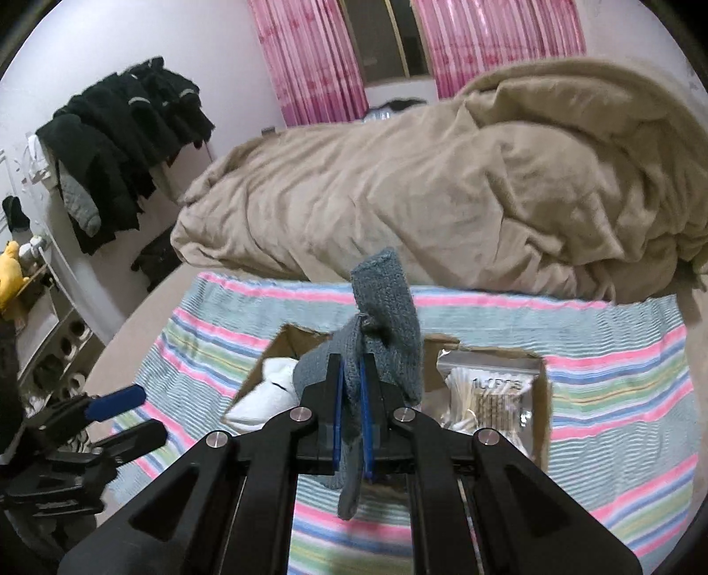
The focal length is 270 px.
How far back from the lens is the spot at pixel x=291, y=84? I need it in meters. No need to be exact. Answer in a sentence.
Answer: The spot at pixel x=291, y=84 has a depth from the camera of 2.14 m.
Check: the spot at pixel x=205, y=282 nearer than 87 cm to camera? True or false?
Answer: True
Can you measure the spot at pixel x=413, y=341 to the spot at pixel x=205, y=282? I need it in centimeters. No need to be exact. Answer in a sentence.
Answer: The segment joining the spot at pixel x=413, y=341 and the spot at pixel x=205, y=282 has a length of 42 cm.
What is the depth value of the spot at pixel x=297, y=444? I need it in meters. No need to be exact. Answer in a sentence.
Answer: The spot at pixel x=297, y=444 lies at roughly 0.07 m from the camera.
